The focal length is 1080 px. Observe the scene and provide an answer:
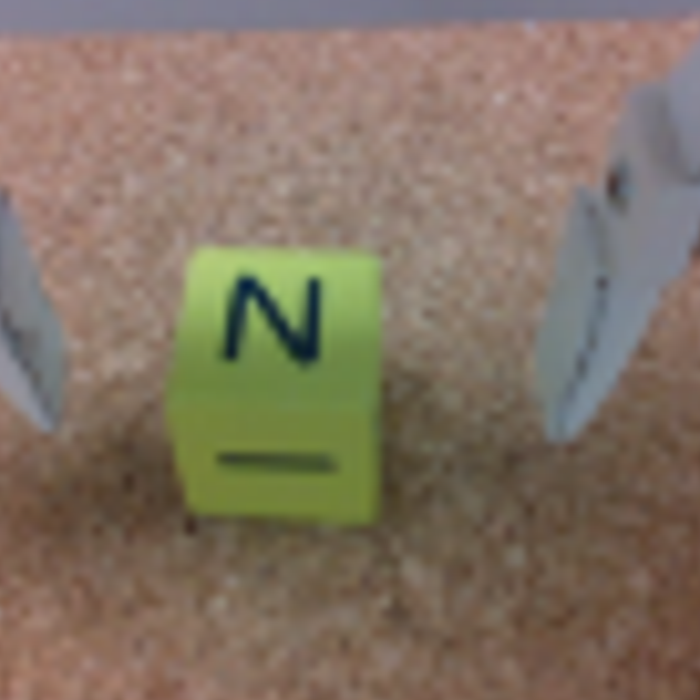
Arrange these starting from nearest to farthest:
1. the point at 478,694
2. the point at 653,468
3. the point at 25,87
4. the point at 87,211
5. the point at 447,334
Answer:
the point at 478,694
the point at 653,468
the point at 447,334
the point at 87,211
the point at 25,87

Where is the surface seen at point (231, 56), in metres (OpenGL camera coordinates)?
(-0.032, 0.079, -0.296)

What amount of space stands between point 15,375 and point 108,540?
0.04 m

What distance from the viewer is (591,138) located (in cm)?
27.2

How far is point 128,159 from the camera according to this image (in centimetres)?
26.8

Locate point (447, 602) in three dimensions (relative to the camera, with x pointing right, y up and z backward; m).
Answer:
(0.017, -0.044, -0.189)

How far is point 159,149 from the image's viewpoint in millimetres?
270

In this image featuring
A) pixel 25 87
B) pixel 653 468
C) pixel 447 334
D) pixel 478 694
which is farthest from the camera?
pixel 25 87

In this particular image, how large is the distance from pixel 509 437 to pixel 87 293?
3.83 inches

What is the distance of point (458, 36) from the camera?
0.989 feet

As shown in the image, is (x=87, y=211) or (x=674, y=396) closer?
(x=674, y=396)

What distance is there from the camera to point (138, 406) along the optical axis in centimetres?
21.8

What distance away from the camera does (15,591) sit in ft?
0.63

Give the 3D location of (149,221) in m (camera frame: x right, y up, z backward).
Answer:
(-0.047, 0.030, -0.253)

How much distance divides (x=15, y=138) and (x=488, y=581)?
16.5cm

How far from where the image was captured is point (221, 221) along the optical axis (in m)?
0.25

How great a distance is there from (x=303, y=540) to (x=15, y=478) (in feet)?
0.19

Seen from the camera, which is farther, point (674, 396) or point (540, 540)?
point (674, 396)

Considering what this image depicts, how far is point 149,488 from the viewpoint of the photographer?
0.20m

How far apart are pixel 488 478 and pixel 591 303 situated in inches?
2.10

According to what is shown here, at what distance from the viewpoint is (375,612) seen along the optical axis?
0.616 ft

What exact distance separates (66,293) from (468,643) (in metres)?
0.12

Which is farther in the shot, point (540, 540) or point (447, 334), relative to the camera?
point (447, 334)
